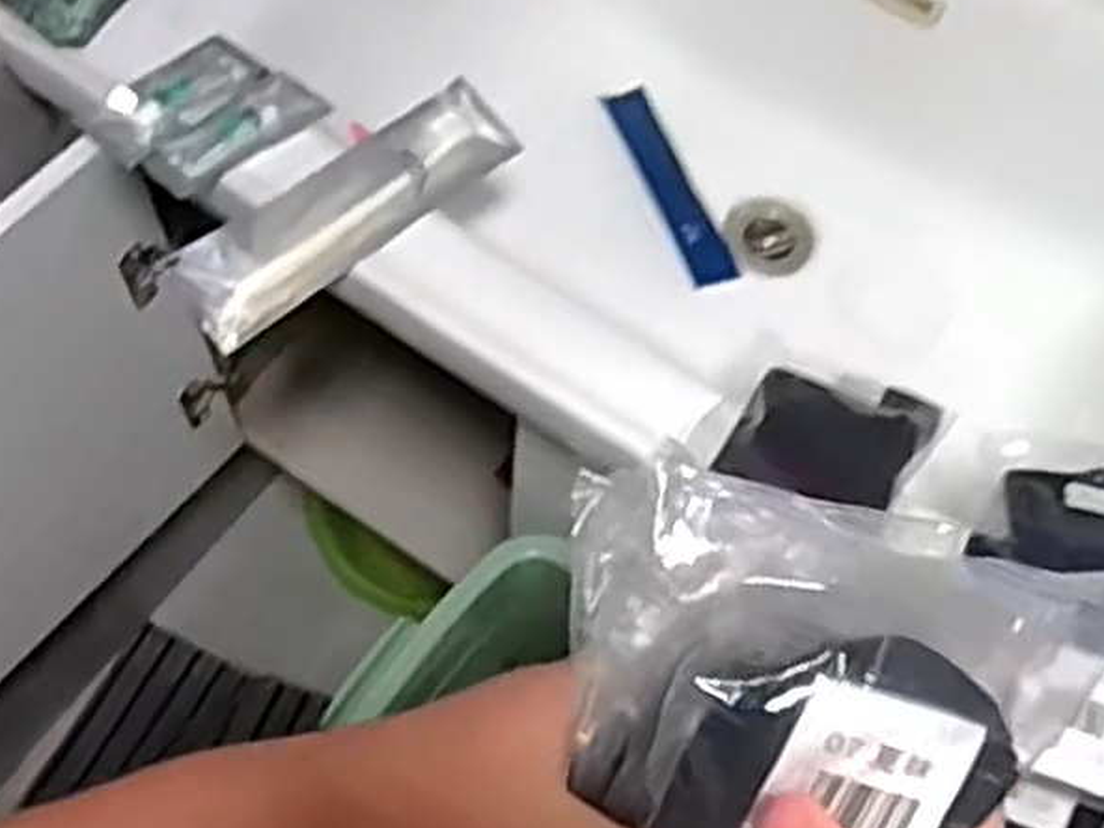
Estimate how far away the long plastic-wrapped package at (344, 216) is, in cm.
66.3
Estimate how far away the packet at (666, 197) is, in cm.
84.4
